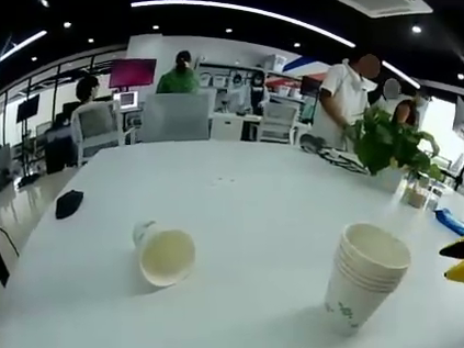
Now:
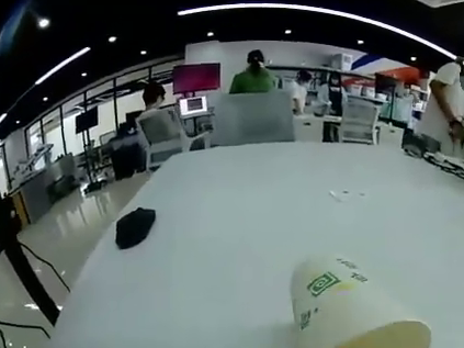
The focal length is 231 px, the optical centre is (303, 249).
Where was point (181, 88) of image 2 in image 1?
[116, 82]
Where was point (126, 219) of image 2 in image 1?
[63, 197]
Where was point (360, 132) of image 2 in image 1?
[279, 131]
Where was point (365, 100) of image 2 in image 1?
[292, 101]
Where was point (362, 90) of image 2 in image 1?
[290, 91]
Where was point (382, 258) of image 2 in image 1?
[227, 219]
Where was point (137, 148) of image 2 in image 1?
[69, 142]
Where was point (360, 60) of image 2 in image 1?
[293, 63]
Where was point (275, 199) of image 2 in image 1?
[167, 184]
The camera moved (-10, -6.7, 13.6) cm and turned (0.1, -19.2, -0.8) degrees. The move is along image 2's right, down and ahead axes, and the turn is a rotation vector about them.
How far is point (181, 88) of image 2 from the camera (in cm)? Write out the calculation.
Match in image 1: (116, 82)
Lens distortion: too large to triangulate
Depth: about 184.0 cm
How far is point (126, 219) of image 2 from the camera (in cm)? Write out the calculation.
Match in image 1: (63, 197)
Lens distortion: too large to triangulate
Depth: about 29.3 cm
